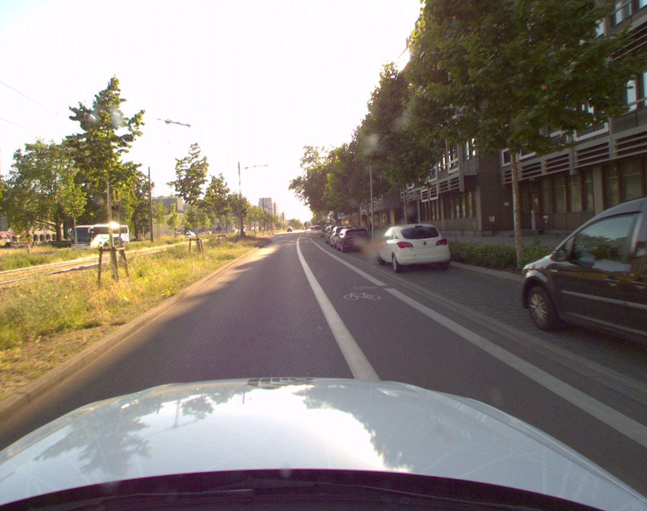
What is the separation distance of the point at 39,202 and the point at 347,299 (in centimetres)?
8084

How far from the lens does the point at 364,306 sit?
7.99 m

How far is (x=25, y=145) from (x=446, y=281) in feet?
282

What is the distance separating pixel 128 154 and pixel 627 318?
1103 cm

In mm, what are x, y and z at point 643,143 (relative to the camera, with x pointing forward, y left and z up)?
(16969, -12201, 4365)

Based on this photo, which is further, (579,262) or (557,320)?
(557,320)

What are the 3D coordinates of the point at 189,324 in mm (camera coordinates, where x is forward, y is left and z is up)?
(6625, 2284, -1136)

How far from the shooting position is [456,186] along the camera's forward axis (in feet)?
107

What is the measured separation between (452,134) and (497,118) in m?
1.12

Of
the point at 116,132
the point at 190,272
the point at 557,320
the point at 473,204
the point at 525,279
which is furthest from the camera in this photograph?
the point at 473,204

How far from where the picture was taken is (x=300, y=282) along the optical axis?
11.6 metres

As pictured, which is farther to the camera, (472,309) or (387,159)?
(387,159)

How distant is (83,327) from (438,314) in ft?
19.3

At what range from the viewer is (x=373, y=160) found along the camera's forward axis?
21.6m

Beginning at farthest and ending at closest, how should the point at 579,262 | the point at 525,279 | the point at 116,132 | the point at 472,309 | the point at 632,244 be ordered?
the point at 116,132 > the point at 472,309 > the point at 525,279 > the point at 579,262 > the point at 632,244

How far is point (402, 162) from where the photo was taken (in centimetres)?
2108

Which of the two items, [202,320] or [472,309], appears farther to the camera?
[472,309]

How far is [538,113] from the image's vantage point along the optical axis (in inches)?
380

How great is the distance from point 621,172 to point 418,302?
1661cm

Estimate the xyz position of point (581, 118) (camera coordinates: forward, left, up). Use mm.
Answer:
(10429, -6170, 3319)

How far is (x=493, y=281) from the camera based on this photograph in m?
10.6

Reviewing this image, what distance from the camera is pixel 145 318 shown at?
6.43m

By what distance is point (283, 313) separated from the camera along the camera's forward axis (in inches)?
292
